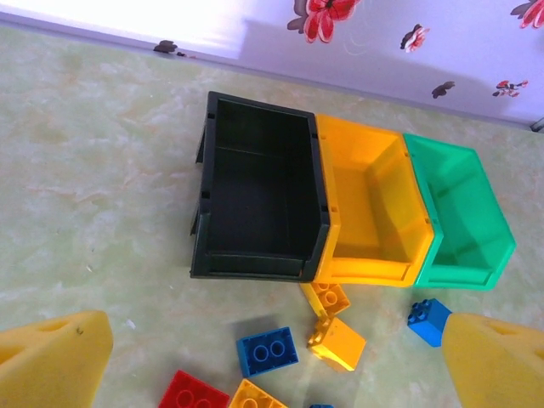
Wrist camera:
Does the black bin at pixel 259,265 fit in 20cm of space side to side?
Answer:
Yes.
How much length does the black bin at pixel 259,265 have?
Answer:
18.1cm.
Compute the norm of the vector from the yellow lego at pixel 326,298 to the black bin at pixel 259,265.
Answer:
8.1cm.
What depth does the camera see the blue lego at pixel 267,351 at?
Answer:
29.4cm.
